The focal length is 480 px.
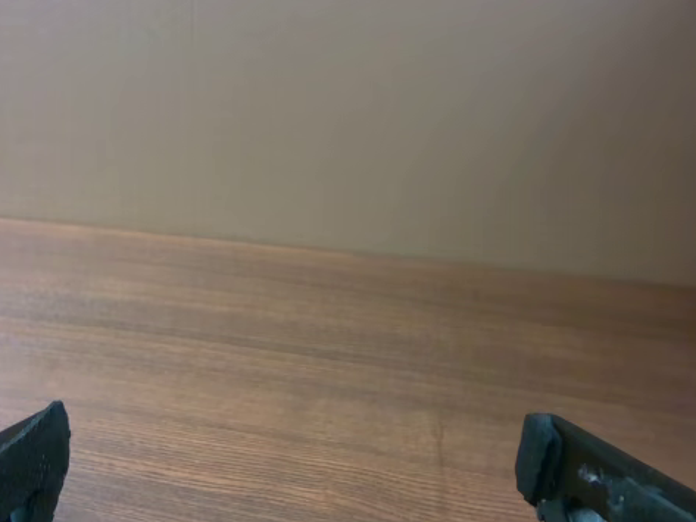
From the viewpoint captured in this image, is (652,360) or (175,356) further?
(652,360)

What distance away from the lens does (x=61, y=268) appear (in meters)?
0.519

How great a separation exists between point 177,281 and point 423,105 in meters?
0.348

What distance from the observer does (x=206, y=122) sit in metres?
0.579

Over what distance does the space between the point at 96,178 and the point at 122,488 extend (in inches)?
18.21

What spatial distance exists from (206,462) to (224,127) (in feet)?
1.347

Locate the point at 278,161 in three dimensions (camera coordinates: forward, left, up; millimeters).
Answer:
(596, 88, 126)

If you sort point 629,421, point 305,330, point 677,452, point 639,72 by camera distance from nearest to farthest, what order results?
point 677,452
point 629,421
point 305,330
point 639,72

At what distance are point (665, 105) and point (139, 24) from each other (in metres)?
0.603

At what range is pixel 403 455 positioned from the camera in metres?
0.334

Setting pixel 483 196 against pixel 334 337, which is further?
pixel 483 196

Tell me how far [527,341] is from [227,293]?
30.9cm

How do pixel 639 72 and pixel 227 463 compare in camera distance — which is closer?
pixel 227 463

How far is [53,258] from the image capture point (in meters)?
0.539

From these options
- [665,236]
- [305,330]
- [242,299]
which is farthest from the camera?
[665,236]

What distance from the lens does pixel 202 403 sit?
1.159 feet

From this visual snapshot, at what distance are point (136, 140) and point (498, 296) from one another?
485 millimetres

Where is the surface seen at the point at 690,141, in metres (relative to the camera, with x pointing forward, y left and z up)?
(0.574, -0.385, 0.135)

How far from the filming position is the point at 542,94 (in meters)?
0.557

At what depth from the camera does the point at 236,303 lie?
19.29 inches

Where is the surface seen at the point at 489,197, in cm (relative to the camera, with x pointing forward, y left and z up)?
(60.9, -17.3, 7.8)

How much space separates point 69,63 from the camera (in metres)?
0.552

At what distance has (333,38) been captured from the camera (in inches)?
21.14
